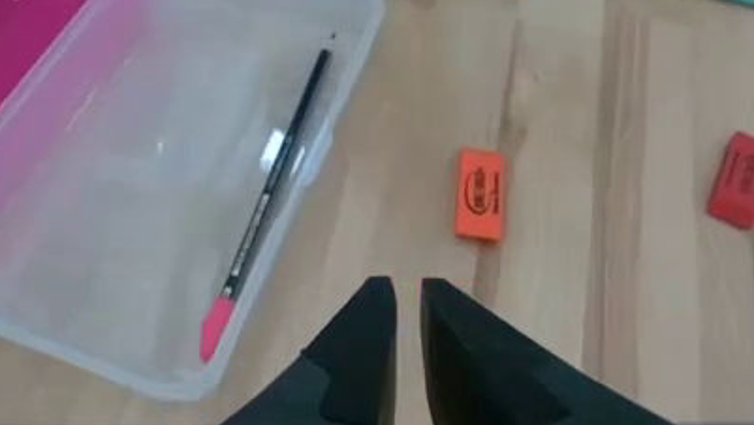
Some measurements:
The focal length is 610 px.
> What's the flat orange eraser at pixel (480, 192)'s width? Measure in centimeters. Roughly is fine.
~2 centimeters
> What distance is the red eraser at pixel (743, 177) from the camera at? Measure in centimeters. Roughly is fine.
~28 centimeters
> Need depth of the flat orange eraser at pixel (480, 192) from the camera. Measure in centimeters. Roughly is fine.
~27 centimeters
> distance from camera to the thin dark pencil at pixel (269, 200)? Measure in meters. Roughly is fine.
~0.26 meters
